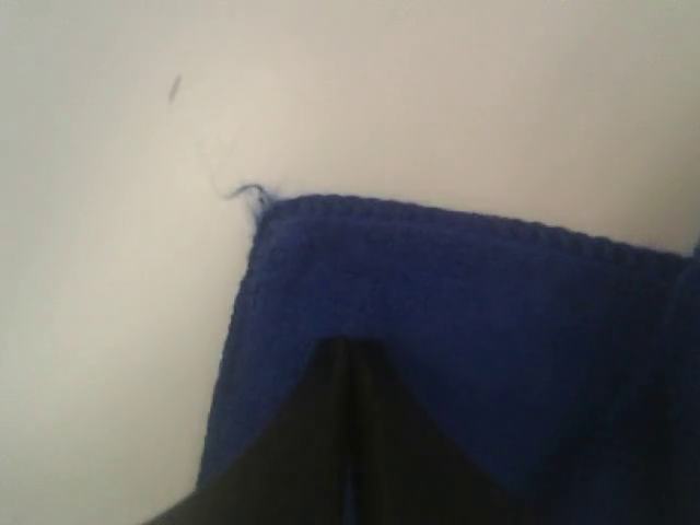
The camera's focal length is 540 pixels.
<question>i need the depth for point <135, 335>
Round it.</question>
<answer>I'd estimate 12 cm.</answer>
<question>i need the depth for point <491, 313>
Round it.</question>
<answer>11 cm, roughly.</answer>
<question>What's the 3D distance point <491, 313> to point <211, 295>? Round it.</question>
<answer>Around 6 cm.</answer>
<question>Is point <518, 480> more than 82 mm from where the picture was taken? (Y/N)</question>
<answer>Y</answer>
